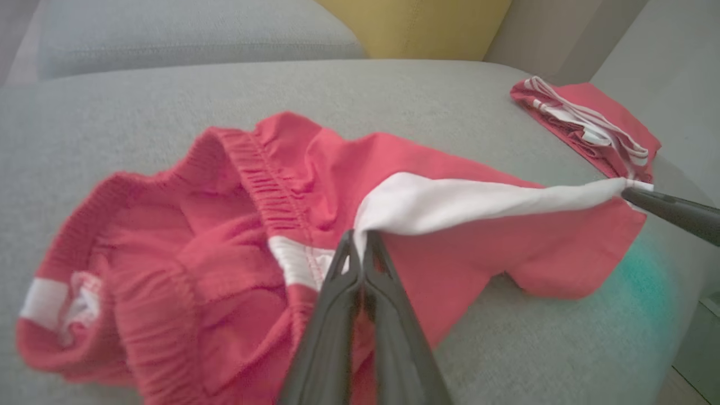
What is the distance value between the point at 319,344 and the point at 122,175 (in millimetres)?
133

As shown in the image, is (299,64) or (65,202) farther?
(299,64)

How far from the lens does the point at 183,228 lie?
0.143m

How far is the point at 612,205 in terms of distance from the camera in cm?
19.3

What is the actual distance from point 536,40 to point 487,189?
737 mm

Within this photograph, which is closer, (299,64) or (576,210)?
(576,210)

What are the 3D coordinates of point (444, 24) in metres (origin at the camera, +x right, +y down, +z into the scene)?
(0.175, -0.398, 0.562)

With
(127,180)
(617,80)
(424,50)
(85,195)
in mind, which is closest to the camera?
(127,180)

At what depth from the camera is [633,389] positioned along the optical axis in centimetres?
17.0

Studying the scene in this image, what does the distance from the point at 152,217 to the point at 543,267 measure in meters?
0.221

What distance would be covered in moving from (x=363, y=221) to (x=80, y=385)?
0.426 feet

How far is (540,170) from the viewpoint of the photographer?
0.272 meters

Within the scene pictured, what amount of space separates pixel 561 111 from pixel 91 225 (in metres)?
0.458

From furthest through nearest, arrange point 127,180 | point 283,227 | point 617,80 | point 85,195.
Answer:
point 617,80, point 85,195, point 127,180, point 283,227

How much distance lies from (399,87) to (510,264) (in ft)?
0.845

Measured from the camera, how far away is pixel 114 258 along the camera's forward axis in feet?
0.423

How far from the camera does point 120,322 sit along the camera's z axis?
7.1 centimetres

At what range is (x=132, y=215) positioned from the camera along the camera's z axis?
0.138m

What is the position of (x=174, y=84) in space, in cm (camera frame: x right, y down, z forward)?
(-17.4, -12.3, 25.2)

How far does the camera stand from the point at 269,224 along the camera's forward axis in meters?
0.102

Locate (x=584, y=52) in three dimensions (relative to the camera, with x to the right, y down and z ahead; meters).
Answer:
(0.526, -0.382, 0.615)

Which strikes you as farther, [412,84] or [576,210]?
[412,84]

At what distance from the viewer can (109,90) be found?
0.754 feet
